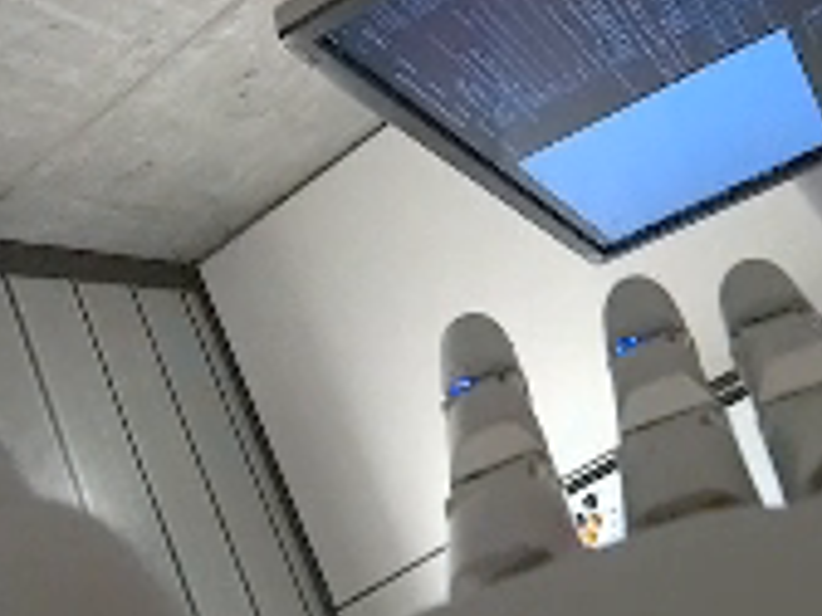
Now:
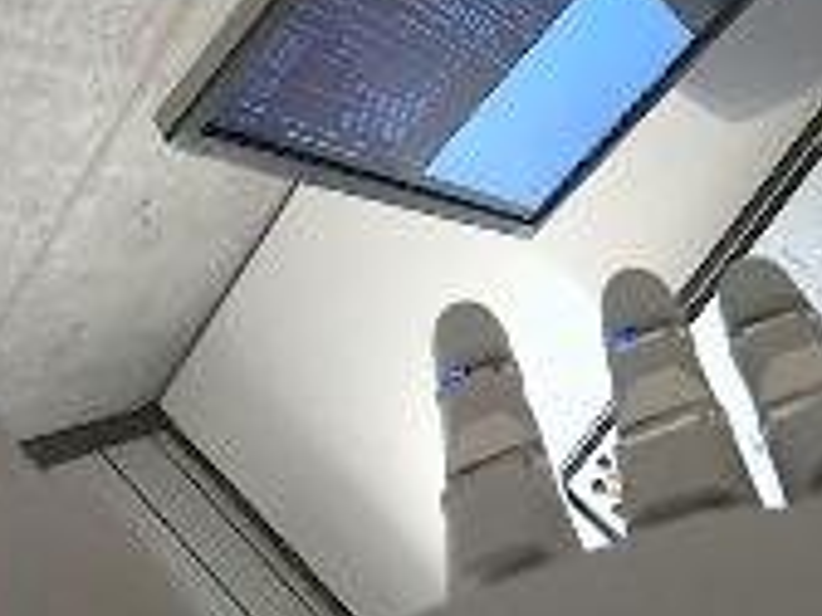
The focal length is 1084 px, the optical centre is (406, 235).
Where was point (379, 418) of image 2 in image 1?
[389, 381]
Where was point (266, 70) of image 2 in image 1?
[398, 7]
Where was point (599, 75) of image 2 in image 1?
[723, 139]
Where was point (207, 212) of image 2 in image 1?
[303, 109]
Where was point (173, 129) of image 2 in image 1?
[289, 29]
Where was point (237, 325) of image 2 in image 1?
[291, 228]
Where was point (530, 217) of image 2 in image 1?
[605, 246]
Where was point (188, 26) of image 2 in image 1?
out of view
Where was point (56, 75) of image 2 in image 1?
out of view
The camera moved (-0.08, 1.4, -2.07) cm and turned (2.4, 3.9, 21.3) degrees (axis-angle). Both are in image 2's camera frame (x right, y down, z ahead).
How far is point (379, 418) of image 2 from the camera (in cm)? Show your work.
In image 1: (389, 381)
Lens distortion: small, but non-square pixels can throw off triangulation
Depth: about 251.1 cm
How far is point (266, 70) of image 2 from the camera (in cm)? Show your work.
In image 1: (398, 7)
Lens distortion: small, but non-square pixels can throw off triangulation
Depth: about 71.4 cm
